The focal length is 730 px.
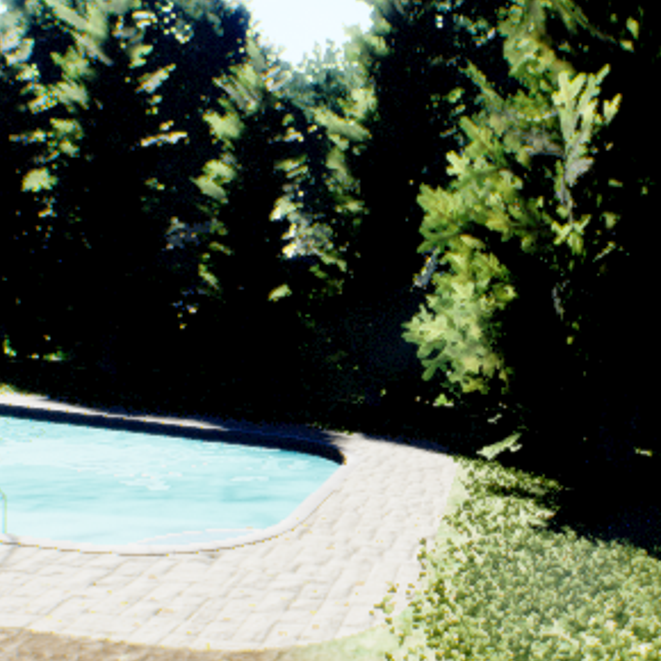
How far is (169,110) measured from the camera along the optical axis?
1901 inches

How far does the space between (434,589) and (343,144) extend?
21.8 m

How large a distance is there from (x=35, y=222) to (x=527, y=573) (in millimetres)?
26710

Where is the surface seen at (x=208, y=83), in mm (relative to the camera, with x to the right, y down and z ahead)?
(-6819, -14756, 50776)

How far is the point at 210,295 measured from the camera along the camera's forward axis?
97.1 feet

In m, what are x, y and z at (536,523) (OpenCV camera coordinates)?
(4.09, 3.83, 13.61)

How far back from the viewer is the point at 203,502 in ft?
69.6

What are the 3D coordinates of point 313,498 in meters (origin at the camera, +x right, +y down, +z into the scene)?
(-0.27, 3.35, 14.36)

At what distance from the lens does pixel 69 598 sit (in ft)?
30.4

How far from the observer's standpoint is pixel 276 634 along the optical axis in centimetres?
837

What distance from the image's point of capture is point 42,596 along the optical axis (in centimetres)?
930

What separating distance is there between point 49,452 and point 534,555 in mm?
15429

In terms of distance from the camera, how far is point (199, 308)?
29.1m

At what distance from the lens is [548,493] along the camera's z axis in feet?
52.4

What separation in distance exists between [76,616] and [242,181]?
22.6 meters

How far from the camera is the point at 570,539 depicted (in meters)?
12.4

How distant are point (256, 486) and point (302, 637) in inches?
499

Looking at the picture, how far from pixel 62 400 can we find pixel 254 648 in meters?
17.4
